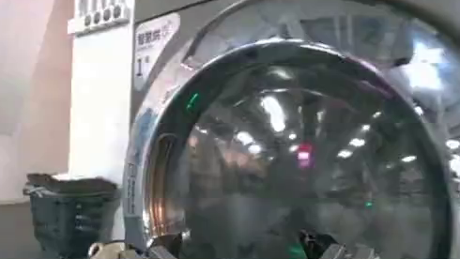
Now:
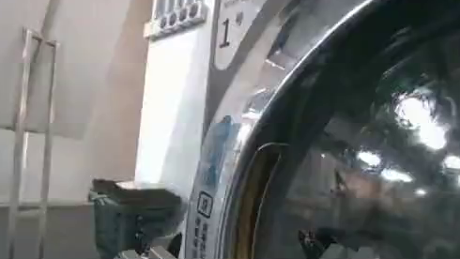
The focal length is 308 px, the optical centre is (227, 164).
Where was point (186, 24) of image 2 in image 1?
[110, 24]
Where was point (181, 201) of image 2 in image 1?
[116, 186]
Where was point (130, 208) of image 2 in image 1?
[68, 197]
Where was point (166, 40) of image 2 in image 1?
[91, 37]
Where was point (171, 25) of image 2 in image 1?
[95, 24]
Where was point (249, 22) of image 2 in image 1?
[152, 64]
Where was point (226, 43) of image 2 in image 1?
[140, 73]
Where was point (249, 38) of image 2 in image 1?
[152, 73]
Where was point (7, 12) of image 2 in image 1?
out of view
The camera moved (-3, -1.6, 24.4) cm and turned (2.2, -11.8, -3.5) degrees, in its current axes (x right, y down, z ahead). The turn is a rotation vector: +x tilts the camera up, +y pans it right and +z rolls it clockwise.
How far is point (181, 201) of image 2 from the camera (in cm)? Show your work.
Match in image 1: (116, 186)
Lens distortion: small
Without the rotation = (116, 186) rotated by (-2.2, 11.8, 3.5) degrees = (182, 192)
Disparity in y = 192 − 201 = -9 px, too small to triangulate
Depth ≈ 164.9 cm
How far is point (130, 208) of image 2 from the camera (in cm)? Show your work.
Match in image 1: (68, 197)
Lens distortion: small
Without the rotation = (68, 197) rotated by (-2.2, 11.8, 3.5) degrees = (139, 199)
Disparity in x = 139 − 130 = 9 px, too small to triangulate
Depth ≈ 141.6 cm
